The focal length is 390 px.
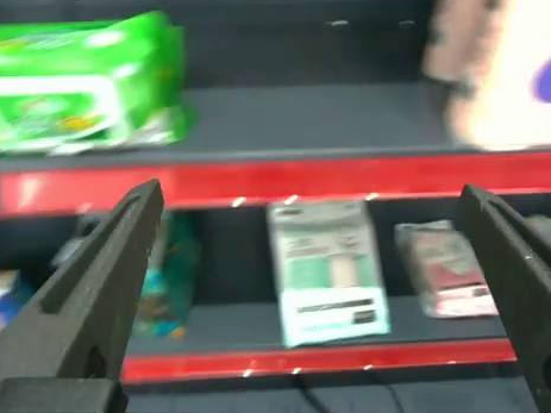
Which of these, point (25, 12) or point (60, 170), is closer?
point (60, 170)

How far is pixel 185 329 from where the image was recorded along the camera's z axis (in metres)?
0.651

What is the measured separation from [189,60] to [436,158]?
33.2 cm

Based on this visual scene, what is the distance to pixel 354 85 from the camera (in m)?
0.456

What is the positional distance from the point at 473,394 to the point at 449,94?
81.7 cm

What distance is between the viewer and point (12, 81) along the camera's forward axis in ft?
1.029

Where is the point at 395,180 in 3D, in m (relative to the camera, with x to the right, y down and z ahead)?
(0.114, -0.024, 0.367)

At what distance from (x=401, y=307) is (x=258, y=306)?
0.825ft

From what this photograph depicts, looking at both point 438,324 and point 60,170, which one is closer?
point 60,170

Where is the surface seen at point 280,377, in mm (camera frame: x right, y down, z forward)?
(13, 412, 932)

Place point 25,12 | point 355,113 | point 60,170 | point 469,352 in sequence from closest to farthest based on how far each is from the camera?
point 60,170 → point 355,113 → point 25,12 → point 469,352

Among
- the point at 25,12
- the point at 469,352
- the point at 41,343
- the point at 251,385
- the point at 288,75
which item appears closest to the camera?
the point at 41,343

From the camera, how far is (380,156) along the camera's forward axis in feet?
1.187

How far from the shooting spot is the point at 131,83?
322 millimetres

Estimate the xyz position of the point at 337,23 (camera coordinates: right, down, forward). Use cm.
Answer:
(8.8, -25.6, 54.9)

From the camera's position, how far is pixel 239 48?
52.4 cm

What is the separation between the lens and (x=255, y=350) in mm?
624

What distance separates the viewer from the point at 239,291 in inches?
27.92

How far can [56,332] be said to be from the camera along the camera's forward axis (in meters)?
0.078

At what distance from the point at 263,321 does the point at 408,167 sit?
40.7cm

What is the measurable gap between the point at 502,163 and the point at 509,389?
0.849 metres

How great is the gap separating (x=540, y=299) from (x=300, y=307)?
21.99 inches
